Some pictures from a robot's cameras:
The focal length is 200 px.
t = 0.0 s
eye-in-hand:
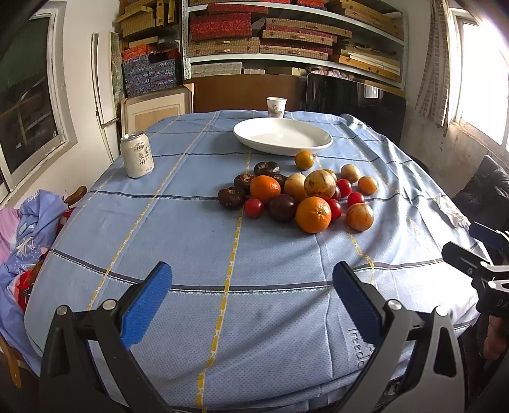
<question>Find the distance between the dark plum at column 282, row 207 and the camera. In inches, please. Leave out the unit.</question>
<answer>10</answer>
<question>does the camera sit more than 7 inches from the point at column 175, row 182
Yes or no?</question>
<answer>Yes</answer>
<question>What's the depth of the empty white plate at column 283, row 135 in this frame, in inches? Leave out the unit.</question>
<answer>21</answer>
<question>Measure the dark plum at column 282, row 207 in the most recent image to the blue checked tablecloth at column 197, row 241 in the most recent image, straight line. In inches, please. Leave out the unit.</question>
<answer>5</answer>
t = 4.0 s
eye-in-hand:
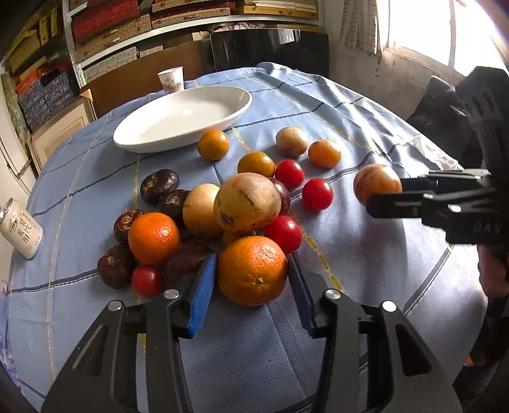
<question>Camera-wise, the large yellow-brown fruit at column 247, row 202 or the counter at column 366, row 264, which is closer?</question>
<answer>large yellow-brown fruit</answer>
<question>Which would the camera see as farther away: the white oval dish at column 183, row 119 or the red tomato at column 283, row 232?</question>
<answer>white oval dish</answer>
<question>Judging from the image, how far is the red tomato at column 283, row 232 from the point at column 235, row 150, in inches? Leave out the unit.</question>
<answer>6</answer>
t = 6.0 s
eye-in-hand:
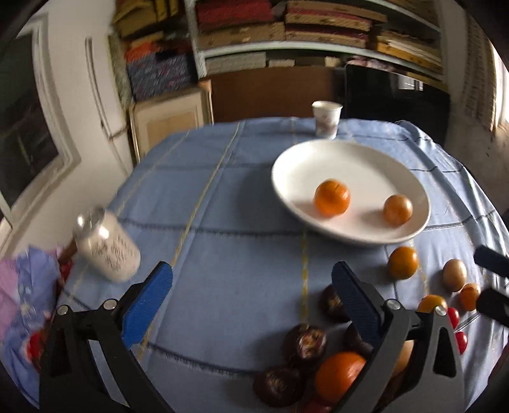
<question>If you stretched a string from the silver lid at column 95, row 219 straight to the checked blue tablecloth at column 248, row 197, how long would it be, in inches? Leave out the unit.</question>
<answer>9</answer>
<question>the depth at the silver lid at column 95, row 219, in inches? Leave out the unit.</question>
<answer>7</answer>
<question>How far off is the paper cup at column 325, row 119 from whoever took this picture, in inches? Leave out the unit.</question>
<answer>16</answer>
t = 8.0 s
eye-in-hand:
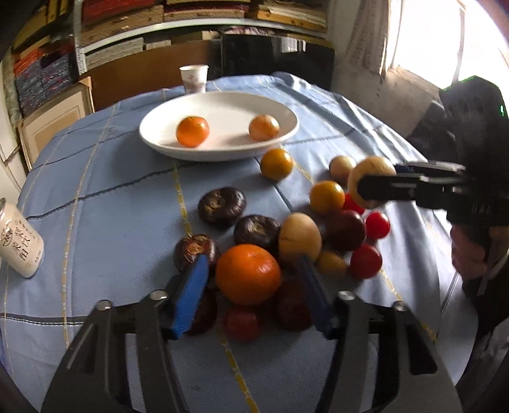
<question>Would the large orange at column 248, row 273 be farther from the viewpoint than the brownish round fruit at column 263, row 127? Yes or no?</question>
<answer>No</answer>
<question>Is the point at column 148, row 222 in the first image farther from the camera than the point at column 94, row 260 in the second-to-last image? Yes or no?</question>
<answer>Yes</answer>
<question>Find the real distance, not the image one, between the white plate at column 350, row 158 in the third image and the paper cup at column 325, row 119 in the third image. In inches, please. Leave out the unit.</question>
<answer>5</answer>
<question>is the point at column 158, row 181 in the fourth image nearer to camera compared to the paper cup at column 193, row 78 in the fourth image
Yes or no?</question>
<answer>Yes</answer>
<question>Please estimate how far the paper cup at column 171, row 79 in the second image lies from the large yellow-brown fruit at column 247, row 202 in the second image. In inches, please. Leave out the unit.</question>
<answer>20</answer>
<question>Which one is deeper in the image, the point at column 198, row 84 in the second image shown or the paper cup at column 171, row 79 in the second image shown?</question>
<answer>point at column 198, row 84 in the second image shown</answer>
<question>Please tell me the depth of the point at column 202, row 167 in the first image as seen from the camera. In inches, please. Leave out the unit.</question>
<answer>15</answer>
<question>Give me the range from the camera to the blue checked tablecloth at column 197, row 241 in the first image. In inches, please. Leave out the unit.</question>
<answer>9</answer>
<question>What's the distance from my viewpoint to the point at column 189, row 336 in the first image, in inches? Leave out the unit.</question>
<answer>5</answer>
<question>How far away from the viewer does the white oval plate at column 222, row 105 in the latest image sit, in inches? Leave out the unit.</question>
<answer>14</answer>
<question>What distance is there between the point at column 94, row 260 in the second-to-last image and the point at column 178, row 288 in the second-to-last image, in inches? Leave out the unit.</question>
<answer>4</answer>
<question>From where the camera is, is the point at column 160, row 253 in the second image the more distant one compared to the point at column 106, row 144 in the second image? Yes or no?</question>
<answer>No</answer>
